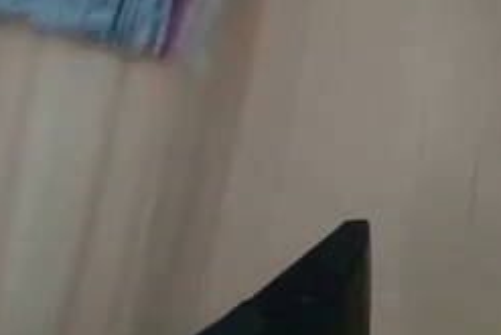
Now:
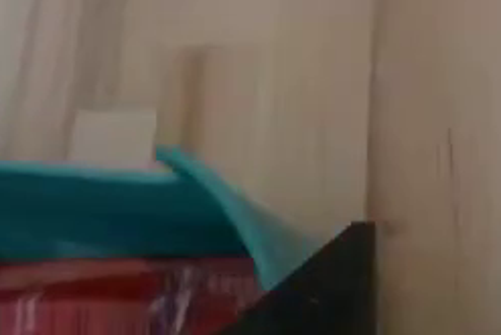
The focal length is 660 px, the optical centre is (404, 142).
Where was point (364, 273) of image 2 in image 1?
on the gripper
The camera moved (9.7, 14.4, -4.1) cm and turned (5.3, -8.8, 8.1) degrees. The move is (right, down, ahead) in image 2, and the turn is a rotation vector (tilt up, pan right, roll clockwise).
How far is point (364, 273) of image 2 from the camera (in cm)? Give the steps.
Match in image 1: it moves with the camera, so can't triangulate
Depth ~ 9.0 cm
